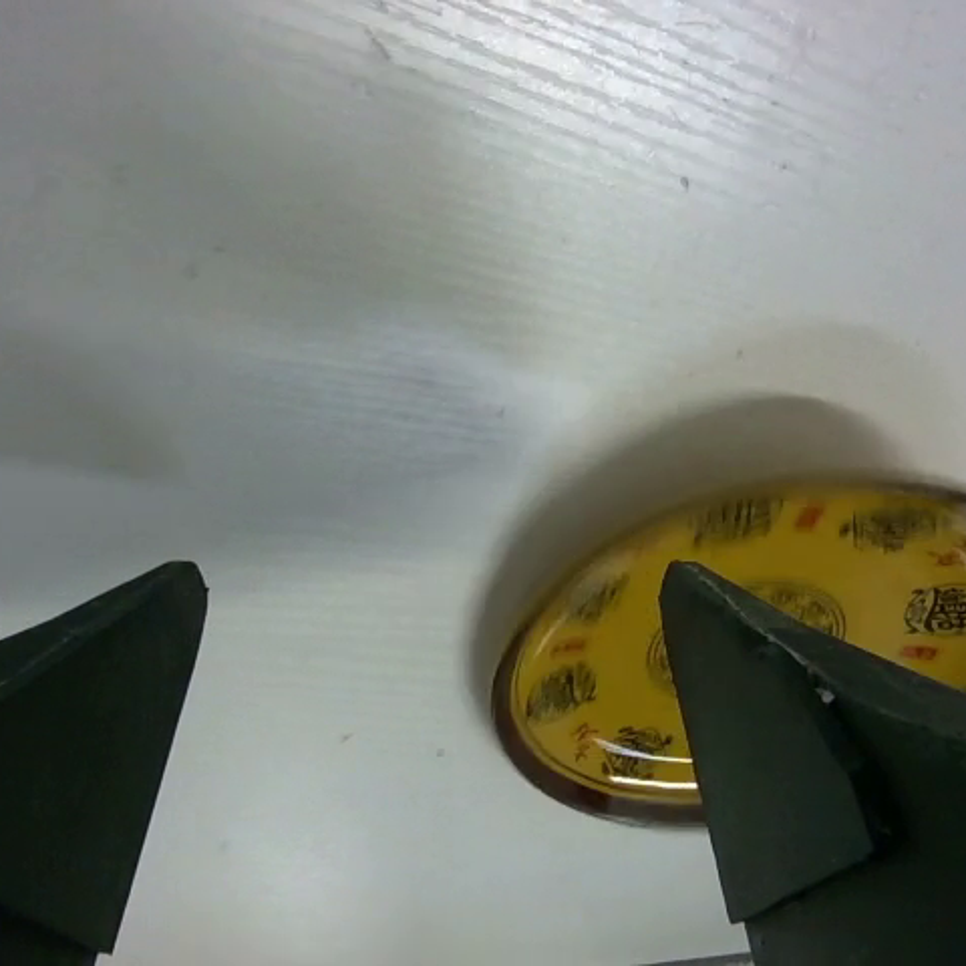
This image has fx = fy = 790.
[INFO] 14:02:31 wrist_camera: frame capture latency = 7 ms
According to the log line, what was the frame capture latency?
7 ms

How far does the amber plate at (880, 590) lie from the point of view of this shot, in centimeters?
21.0

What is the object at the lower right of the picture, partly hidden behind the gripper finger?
A yellow, dark-rimmed plate or shallow dish

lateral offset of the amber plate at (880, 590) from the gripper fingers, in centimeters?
12.3 to the right

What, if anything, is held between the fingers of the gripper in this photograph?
The gripper does not appear to be holding anything.

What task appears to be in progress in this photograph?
Apparently reaching for a yellow dish

